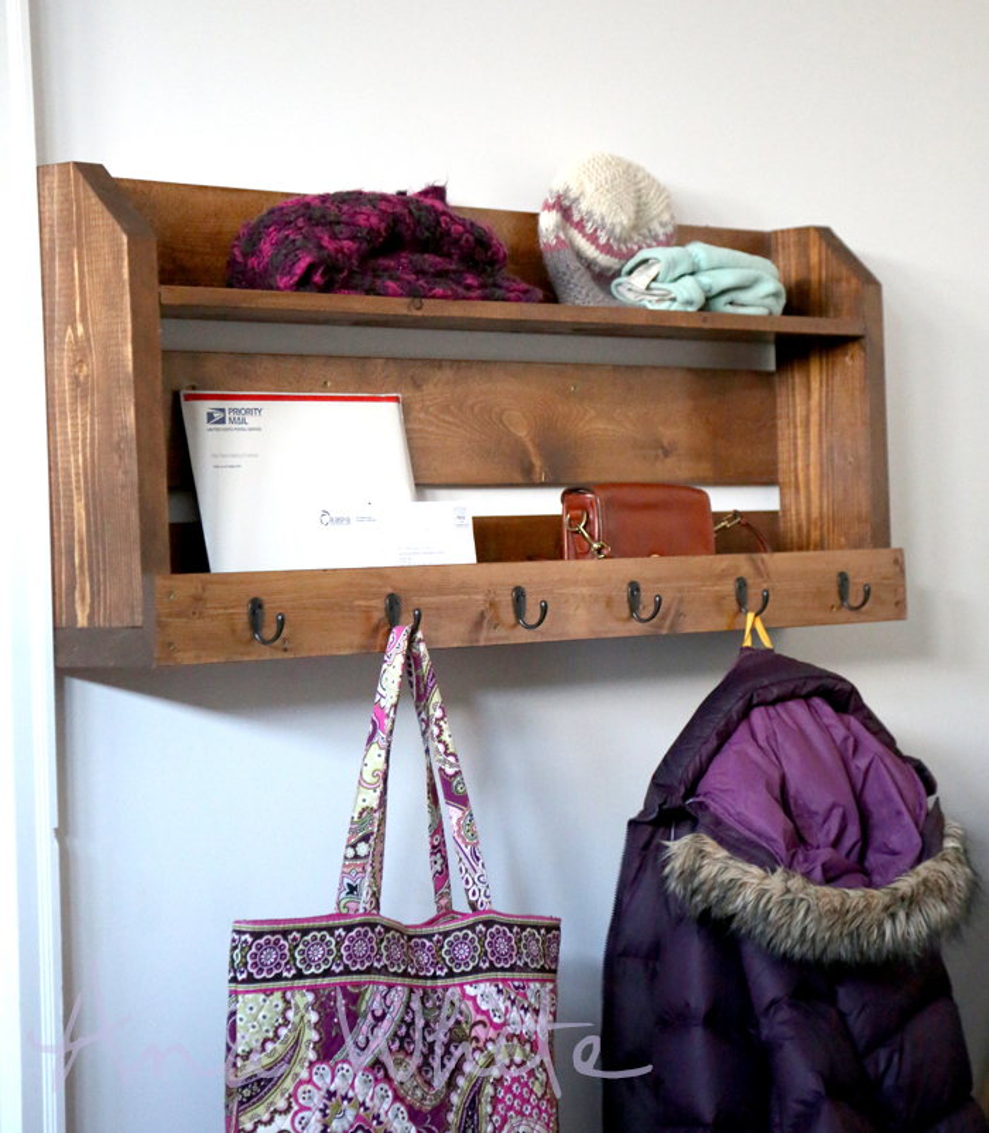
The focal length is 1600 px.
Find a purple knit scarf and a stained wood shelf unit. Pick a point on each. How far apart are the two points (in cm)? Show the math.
Purple knit scarf: at (376, 250), depth: about 220.0 cm
Stained wood shelf unit: at (449, 440), depth: about 236.8 cm
Offset across the image: about 26.5 cm
Depth offset = 236.8 - 220.0 = 16.8 cm
Distance = sqrt(offset across the image^2 + depth offset^2) = sqrt(26.5^2 + 16.8^2) = 31.4 cm
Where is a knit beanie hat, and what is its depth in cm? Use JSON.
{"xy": [601, 225], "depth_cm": 233.6}
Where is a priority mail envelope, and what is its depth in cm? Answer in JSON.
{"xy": [291, 472], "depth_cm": 225.0}
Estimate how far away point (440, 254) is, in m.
2.238
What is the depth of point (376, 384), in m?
2.334
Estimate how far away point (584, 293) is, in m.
2.365
